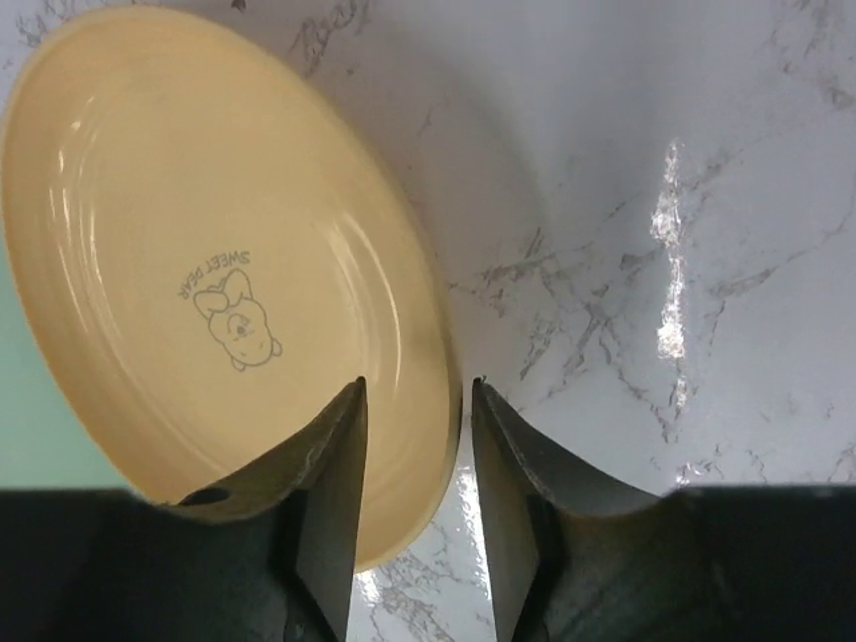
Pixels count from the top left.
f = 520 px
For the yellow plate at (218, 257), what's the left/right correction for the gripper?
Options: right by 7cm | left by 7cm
left by 7cm
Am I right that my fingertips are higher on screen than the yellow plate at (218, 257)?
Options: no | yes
no
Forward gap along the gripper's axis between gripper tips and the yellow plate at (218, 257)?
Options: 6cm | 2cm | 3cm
6cm
